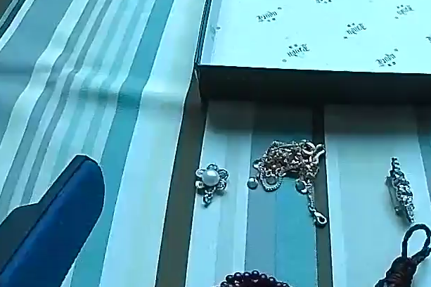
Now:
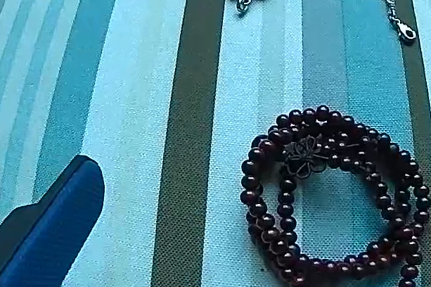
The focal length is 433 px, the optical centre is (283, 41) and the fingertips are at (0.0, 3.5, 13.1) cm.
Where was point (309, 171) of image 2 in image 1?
out of view
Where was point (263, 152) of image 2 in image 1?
out of view
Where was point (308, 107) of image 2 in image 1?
[246, 271]
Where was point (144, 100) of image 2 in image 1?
[139, 267]
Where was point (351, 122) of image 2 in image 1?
[274, 282]
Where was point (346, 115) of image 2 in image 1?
[271, 277]
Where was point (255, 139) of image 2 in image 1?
out of view
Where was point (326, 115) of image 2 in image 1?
[257, 276]
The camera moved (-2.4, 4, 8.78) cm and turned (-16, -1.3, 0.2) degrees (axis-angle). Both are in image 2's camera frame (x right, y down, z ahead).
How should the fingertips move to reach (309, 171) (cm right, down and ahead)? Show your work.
Match in image 1: out of view, so can't triangulate
Depth ≈ 13.6 cm
Right of the camera = (x − centre x) × depth ÷ focal length = (309 − 283) × 13.6 ÷ 433 = 0.8 cm
Down from the camera = (y − centre y) × depth ÷ focal length = (171 − 41) × 13.6 ÷ 433 = 4.1 cm
Offset = (right, down, depth) − fingertips = (0.8, 4.1, 13.6) − (0.0, 3.5, 13.1) = (0.8, 0.6, 0.5) cm
Between the fingers? yes
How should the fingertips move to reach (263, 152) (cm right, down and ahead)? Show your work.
Match in image 1: out of view, so can't triangulate
Depth ≈ 13.9 cm
Right of the camera = (x − centre x) × depth ÷ focal length = (263 − 283) × 13.9 ÷ 433 = -0.6 cm
Down from the camera = (y − centre y) × depth ÷ focal length = (152 − 41) × 13.9 ÷ 433 = 3.6 cm
Offset = (right, down, depth) − fingertips = (-0.6, 3.6, 13.9) − (0.0, 3.5, 13.1) = (-0.6, 0.1, 0.8) cm
Between the fingers? maybe
